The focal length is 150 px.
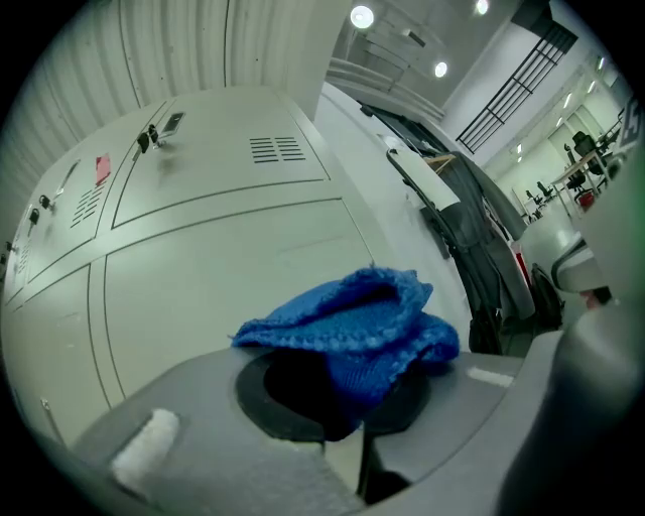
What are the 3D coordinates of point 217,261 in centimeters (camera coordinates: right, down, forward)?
(-8.3, 0.6, 10.3)

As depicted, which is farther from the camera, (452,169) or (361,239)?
(452,169)

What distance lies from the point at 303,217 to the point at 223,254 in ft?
0.26

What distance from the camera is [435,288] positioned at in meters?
0.74

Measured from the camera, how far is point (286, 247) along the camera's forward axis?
0.12 metres

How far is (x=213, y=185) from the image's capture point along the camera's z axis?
0.409ft

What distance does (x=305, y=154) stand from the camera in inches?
7.14

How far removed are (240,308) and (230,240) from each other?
0.06 meters

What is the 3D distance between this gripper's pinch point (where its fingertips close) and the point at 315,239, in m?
0.07

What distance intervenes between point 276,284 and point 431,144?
472.4 centimetres

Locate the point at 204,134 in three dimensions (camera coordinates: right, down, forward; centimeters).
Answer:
(-17.2, -17.0, 14.7)

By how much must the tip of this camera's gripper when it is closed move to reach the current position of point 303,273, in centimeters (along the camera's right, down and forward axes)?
(-2.5, -3.8, 1.1)

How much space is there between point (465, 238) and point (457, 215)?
0.14m

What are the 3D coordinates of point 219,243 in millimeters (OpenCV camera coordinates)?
(-86, -9, 108)

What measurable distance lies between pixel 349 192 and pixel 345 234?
0.06m

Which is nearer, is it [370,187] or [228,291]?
[228,291]

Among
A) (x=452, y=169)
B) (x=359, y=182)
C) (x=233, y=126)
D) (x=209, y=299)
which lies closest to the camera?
(x=209, y=299)

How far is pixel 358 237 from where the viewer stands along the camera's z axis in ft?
0.50

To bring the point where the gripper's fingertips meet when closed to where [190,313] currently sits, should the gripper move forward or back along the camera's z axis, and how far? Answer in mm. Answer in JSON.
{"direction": "back", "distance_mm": 27}

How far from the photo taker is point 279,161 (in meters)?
0.16

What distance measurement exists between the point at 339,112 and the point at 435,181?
1.45 m

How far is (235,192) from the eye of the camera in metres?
0.13

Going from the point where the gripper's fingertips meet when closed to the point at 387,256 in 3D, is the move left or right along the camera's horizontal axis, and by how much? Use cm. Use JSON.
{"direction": "right", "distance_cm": 5.7}

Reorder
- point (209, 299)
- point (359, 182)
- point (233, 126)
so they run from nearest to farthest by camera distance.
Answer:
point (209, 299) < point (233, 126) < point (359, 182)

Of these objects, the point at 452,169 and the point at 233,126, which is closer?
the point at 233,126

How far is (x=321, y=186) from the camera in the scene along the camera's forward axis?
0.17 meters

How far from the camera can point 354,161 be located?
0.95m
